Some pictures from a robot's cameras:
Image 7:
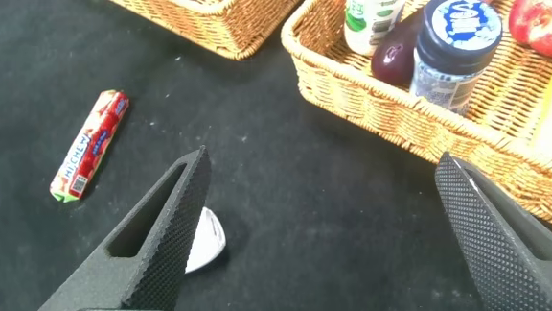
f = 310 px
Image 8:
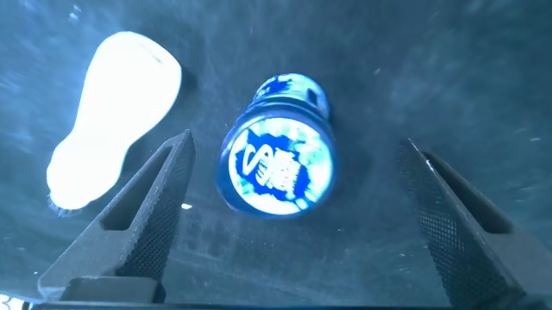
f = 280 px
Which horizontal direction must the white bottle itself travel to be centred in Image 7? left
